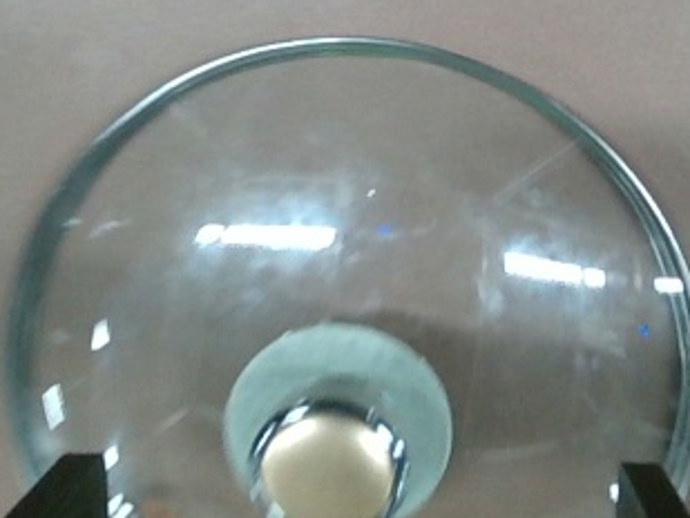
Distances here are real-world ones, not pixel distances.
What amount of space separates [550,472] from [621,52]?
0.149m

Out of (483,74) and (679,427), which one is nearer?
(483,74)

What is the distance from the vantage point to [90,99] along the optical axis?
0.296m

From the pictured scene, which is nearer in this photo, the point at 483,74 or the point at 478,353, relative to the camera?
the point at 483,74

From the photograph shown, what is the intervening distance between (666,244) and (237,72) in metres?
0.155

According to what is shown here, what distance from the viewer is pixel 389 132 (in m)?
0.287

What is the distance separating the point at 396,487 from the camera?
0.844 feet

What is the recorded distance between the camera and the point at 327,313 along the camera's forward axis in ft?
1.001

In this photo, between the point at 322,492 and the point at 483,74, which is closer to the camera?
the point at 322,492

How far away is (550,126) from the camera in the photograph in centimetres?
28.0

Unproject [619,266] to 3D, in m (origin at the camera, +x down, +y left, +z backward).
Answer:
(0.003, -0.094, -0.289)

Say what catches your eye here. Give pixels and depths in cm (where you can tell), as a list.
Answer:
- glass lid [358, 360]
- beige knob [329, 465]: 25.3 cm

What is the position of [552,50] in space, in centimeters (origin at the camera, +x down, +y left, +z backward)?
(-6.8, -6.8, -27.5)

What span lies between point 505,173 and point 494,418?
8.8cm

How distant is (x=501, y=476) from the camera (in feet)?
1.028

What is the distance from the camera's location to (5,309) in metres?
0.318

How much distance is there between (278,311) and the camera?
1.006 ft

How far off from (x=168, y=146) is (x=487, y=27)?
11.4 cm
